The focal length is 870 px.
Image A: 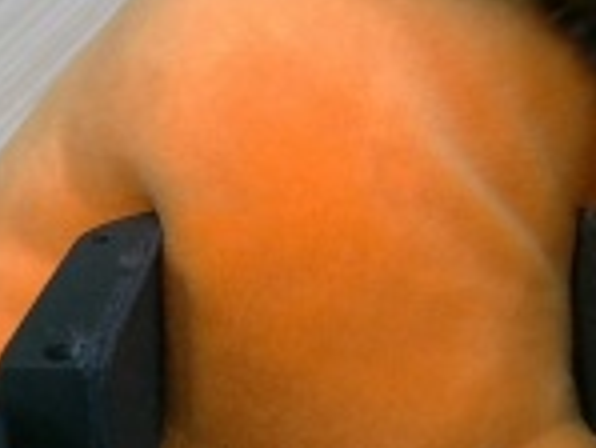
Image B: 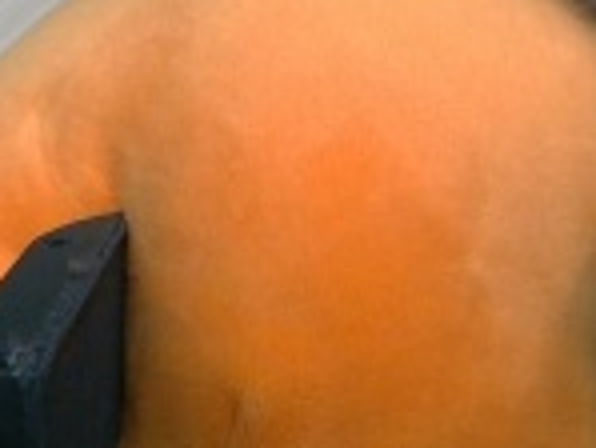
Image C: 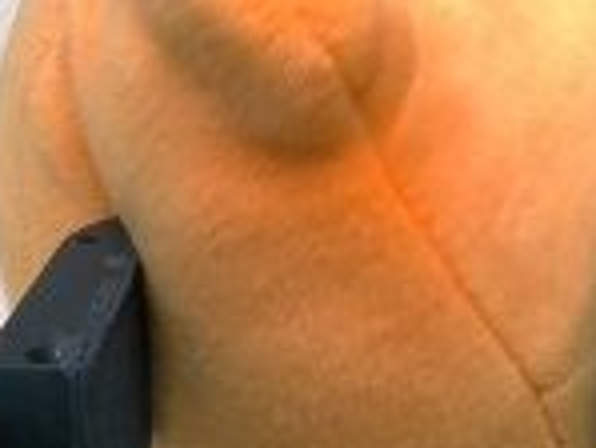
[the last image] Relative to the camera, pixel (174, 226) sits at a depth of 0.08 m.
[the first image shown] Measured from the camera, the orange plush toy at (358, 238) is 0.08 m away.
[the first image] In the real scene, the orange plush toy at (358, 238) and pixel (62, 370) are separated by 0.03 m, point to point.
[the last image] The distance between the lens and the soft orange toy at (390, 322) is 0.08 m.
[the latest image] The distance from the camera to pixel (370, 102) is 0.08 m.
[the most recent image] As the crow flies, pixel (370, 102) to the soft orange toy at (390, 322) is 0.02 m.
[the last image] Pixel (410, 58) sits 0.08 m from the camera.
